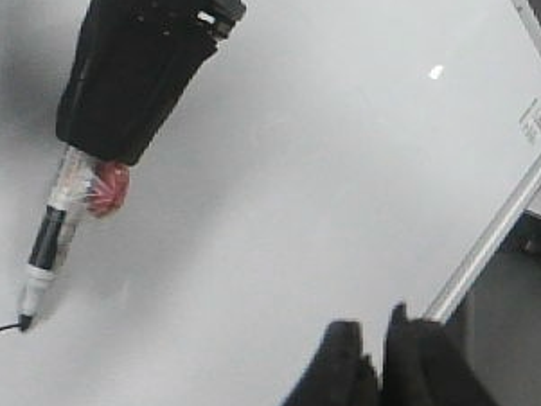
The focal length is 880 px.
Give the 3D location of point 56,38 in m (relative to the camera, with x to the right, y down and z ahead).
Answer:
(-0.106, -0.083, 0.462)

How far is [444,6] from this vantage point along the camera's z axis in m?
0.675

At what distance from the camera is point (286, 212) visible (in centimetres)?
52.8

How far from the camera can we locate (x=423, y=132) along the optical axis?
2.046 feet

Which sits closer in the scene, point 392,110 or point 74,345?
point 74,345

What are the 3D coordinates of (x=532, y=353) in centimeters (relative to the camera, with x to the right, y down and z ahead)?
(51.0, 29.4, 167.8)

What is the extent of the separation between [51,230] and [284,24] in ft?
0.719

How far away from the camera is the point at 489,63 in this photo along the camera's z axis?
2.295 feet

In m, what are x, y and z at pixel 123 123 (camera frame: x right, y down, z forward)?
(-0.064, -0.035, 0.398)

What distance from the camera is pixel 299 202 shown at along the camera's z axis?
0.536m

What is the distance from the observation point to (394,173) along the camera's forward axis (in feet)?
1.950

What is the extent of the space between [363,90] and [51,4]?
0.710 ft

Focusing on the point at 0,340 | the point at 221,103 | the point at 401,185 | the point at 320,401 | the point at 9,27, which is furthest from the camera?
the point at 401,185

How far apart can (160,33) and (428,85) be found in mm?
301

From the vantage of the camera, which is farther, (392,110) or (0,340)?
(392,110)

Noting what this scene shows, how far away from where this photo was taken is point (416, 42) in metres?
0.640

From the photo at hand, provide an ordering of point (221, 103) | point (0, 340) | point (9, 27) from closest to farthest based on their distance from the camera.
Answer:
1. point (0, 340)
2. point (9, 27)
3. point (221, 103)

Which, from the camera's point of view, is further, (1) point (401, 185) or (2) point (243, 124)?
(1) point (401, 185)

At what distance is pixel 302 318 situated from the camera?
0.519 metres

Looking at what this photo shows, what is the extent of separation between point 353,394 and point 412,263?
49.2 centimetres

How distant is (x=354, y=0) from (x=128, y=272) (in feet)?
0.862

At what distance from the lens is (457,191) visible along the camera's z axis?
2.079 ft

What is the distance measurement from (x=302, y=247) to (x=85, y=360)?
0.493 ft
